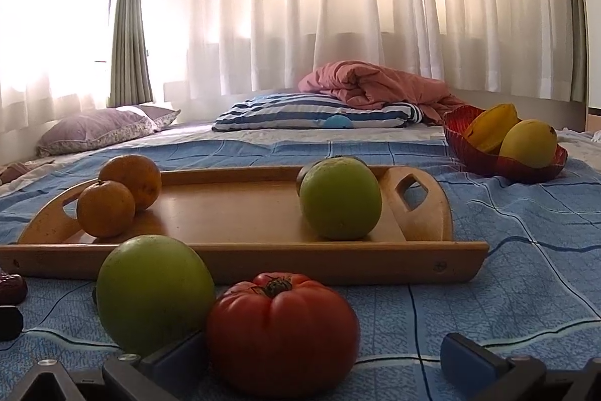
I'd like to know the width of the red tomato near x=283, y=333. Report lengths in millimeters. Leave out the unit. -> 59
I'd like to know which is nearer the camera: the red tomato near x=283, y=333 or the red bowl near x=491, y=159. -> red tomato
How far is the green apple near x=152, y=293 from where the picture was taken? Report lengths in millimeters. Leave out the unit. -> 143
